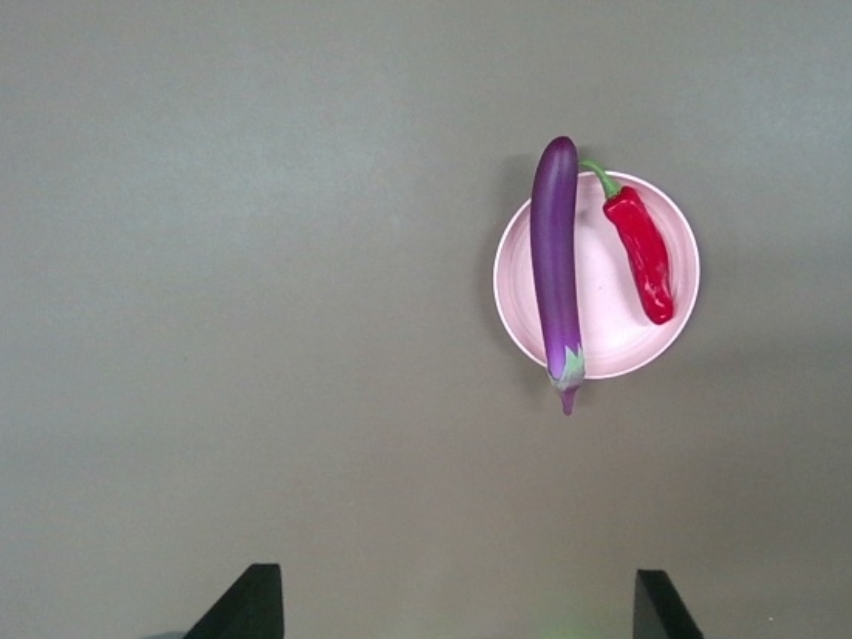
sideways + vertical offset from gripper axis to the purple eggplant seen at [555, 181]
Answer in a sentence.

The in-plane displacement from the gripper axis to the purple eggplant seen at [555, 181] amounts to 6.0 centimetres right and 19.9 centimetres up.

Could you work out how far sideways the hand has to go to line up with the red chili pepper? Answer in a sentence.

The off-center distance of the red chili pepper from the gripper centerline is 12.4 centimetres right.

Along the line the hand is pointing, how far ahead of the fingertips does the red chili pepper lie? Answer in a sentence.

Only counting the approach direction, the red chili pepper is forward of the fingertip plane by 39.2 centimetres.

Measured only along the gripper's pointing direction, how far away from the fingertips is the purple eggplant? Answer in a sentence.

Along the tool axis, the purple eggplant sits beyond the tool tip by 36.7 centimetres.

